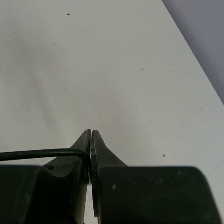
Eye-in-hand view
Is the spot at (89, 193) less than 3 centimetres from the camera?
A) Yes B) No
B
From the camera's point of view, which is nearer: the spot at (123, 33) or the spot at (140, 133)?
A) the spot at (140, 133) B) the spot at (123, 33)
A
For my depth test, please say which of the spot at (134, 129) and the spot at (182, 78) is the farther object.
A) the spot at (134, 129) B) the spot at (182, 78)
B
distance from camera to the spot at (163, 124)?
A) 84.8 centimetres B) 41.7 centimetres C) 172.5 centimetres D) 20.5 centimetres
B
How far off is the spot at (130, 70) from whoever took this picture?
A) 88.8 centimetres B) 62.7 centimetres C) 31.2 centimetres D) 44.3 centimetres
D
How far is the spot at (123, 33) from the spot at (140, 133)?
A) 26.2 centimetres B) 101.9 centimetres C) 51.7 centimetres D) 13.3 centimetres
A
